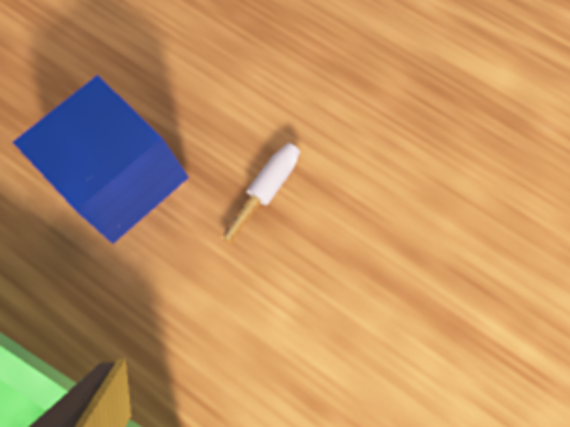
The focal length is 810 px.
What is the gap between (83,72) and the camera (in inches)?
12.59

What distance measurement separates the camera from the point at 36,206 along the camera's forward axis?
0.995 feet

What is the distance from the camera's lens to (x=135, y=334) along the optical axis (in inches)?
11.09

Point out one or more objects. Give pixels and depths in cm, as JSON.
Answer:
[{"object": "plug", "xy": [265, 188], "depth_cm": 28.3}, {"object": "block", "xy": [102, 158], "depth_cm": 26.7}]

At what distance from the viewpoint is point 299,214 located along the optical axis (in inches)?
11.30

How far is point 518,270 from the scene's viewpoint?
0.27 meters
